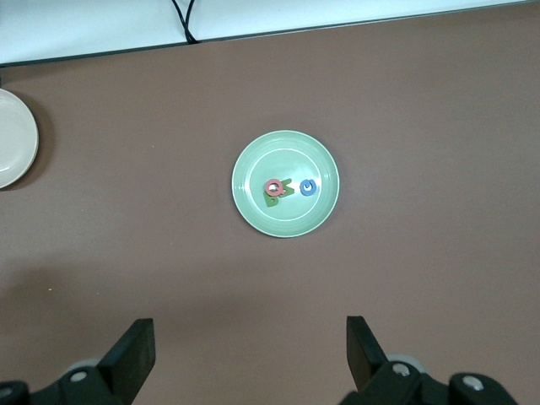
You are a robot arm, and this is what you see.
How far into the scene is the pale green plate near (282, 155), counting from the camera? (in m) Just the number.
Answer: 0.620
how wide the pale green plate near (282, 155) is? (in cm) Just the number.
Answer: 19.6
